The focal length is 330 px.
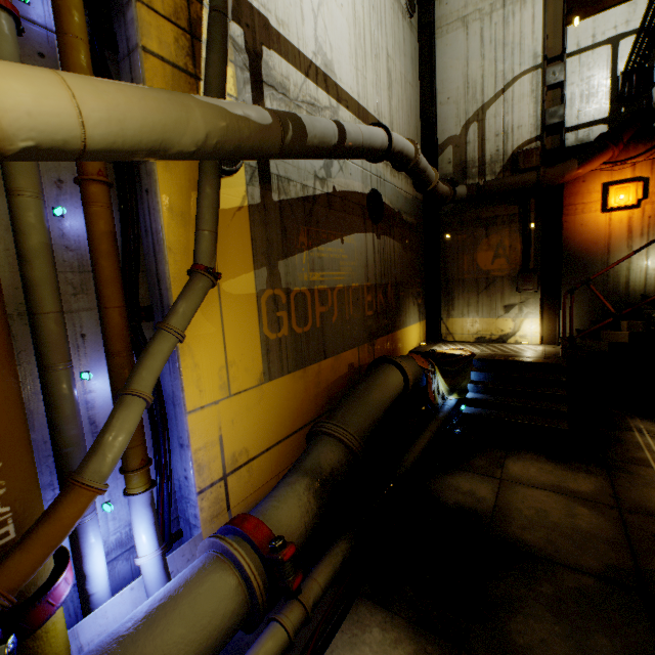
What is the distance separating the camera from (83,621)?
10.2 feet

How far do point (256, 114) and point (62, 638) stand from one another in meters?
5.10

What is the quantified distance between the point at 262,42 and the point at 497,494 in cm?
776

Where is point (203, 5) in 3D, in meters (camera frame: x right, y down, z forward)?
(-1.54, -3.98, 4.05)

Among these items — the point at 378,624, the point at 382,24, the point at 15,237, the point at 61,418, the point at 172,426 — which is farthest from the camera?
the point at 382,24

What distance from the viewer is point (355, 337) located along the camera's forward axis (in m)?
7.43

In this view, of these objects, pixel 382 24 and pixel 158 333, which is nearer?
pixel 158 333

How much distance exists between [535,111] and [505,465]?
380 inches

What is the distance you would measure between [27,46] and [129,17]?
1047 millimetres

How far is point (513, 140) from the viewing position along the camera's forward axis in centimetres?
966

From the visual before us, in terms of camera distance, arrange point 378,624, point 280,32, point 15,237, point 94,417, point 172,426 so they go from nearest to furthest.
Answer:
point 15,237
point 378,624
point 94,417
point 172,426
point 280,32

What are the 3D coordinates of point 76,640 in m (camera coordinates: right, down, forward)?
(-2.33, 2.90, 3.04)

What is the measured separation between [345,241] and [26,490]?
606 centimetres

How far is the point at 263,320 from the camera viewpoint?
501 centimetres

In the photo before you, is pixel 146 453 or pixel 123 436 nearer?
pixel 123 436

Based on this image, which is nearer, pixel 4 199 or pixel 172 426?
pixel 4 199

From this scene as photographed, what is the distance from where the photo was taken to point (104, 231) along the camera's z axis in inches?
127

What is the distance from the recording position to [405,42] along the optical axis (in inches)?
380

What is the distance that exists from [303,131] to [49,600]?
501cm

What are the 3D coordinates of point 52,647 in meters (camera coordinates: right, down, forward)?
(-2.31, 2.69, 2.75)

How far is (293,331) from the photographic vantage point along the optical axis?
18.4 ft

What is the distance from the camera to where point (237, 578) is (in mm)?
3137

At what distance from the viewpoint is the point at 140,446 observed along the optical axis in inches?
140
